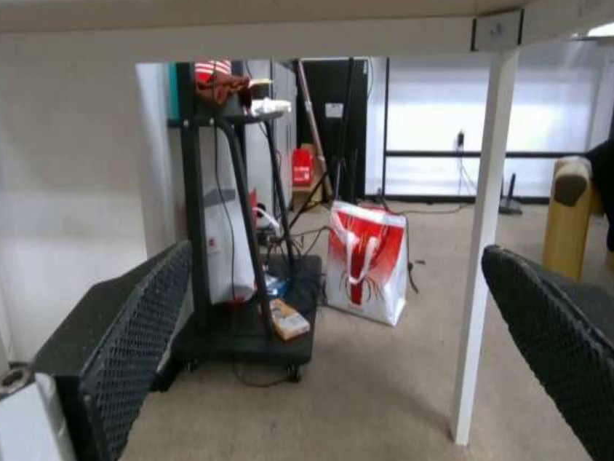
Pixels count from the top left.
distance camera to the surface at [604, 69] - 102.8 in
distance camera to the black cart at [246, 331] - 44.3 in
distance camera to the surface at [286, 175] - 92.9 in
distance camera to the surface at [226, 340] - 42.5 in
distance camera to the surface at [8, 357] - 39.6 in
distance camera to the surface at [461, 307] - 56.0 in
